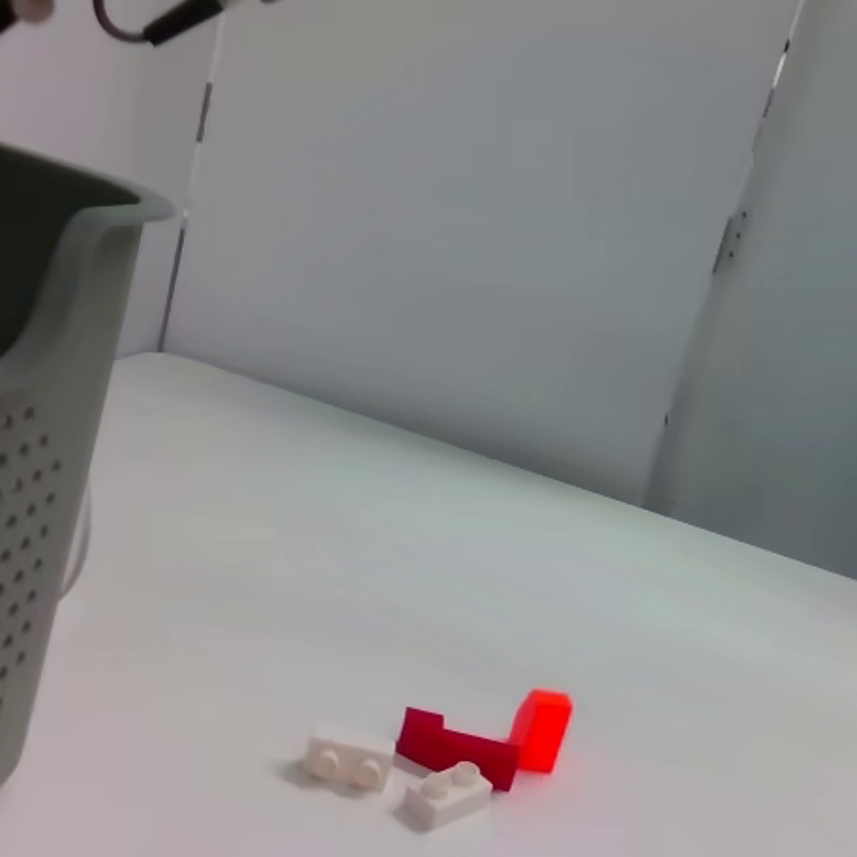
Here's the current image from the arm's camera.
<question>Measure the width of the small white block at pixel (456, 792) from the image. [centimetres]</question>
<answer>1.7 centimetres</answer>
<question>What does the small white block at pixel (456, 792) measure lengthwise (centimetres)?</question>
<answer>3.2 centimetres</answer>
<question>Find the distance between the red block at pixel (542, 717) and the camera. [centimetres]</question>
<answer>45.1 centimetres</answer>
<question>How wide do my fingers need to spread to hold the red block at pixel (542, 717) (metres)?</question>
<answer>0.020 metres</answer>
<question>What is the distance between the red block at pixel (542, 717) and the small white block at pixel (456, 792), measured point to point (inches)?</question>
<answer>1.9 inches</answer>
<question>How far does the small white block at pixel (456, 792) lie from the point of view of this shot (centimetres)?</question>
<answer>41.9 centimetres</answer>
